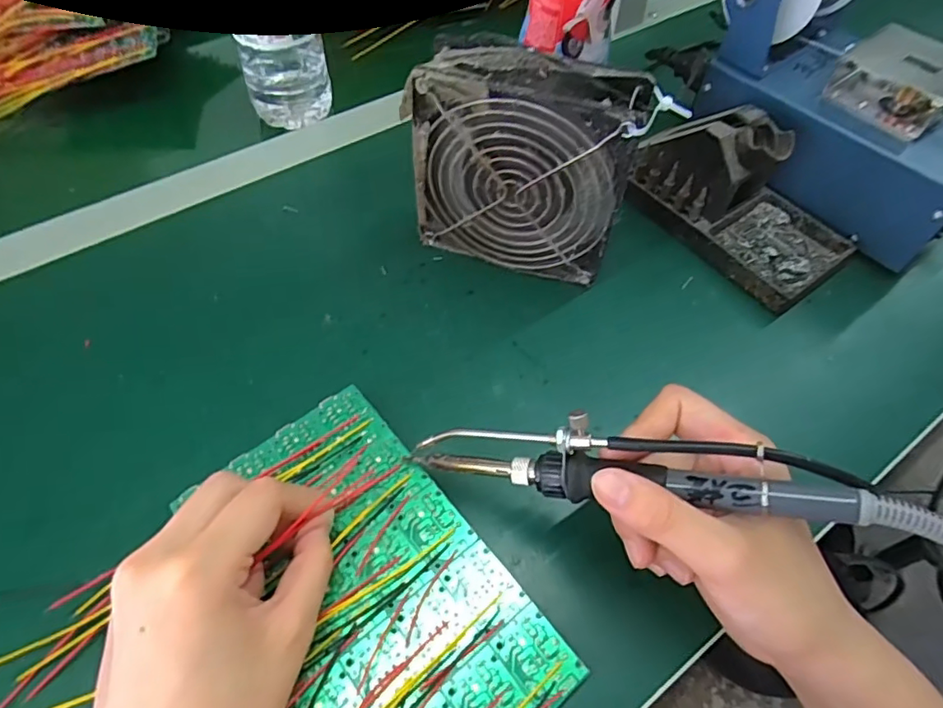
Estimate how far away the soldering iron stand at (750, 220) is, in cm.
36.6
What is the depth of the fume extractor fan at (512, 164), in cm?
32.7
